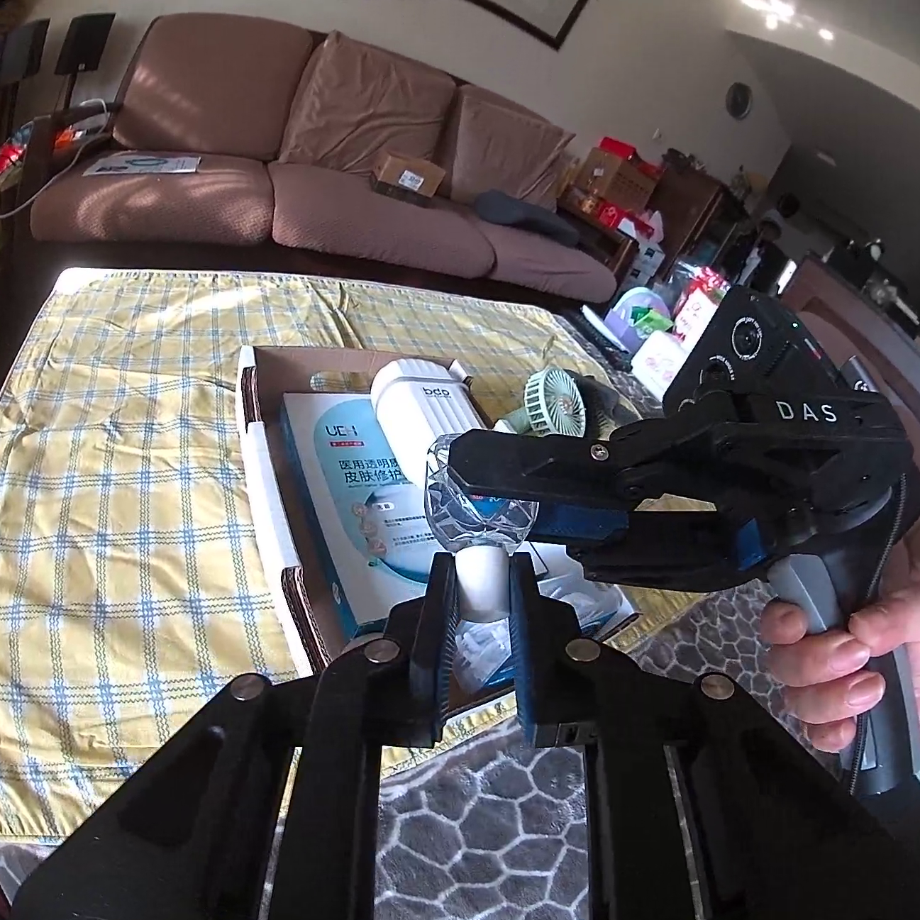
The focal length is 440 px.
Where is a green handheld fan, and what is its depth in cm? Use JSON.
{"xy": [554, 401], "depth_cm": 43.4}
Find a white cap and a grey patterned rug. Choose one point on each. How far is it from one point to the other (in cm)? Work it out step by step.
White cap: at (481, 579), depth: about 11.1 cm
Grey patterned rug: at (483, 816), depth: about 17.1 cm
Difference in the image plane: about 15.5 cm
Depth difference = 17.1 - 11.1 = 6.0 cm
Distance = sqrt(difference in the image plane^2 + depth difference^2) = sqrt(15.5^2 + 6.0^2) = 16.6 cm
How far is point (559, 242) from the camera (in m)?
1.433
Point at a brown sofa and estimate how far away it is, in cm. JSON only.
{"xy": [313, 164], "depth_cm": 107.0}
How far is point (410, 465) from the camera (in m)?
0.276
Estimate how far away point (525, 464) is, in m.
0.112
